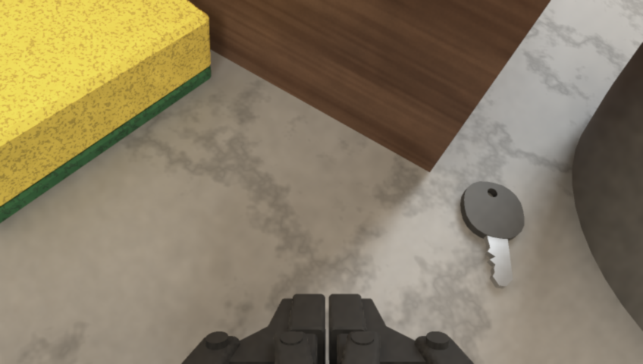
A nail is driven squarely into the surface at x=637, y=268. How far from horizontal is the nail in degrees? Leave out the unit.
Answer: 13
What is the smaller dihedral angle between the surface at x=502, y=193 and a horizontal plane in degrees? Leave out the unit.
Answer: 0
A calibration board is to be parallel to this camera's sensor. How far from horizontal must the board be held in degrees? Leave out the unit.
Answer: 33
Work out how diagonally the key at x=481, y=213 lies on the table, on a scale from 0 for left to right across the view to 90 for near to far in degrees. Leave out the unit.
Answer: 84
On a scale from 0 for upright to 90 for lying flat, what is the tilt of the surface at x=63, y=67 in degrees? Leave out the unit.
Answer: 90
